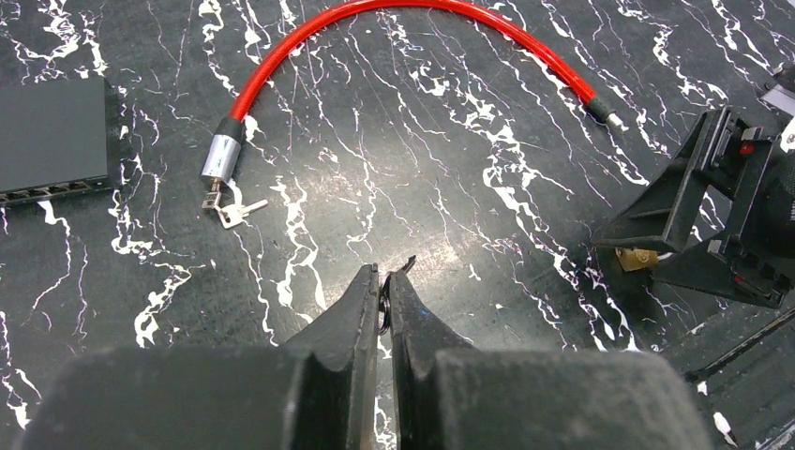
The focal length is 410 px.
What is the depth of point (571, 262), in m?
0.367
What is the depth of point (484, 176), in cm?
38.8
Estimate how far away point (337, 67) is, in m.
0.414
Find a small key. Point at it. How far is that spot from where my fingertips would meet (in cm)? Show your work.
Where the fingertips would meet: at (383, 277), depth ≈ 14.9 cm
Small key: at (232, 213), depth ≈ 34.5 cm
Forward = object depth − fingertip depth = 34.5 − 14.9 = 19.6 cm
Right of the fingertips ≈ -13.2 cm
Down from the fingertips ≈ -3.1 cm
Distance = √(forward² + right² + down²) = √(19.6² + (-13.2)² + (-3.1)²) = 23.8 cm
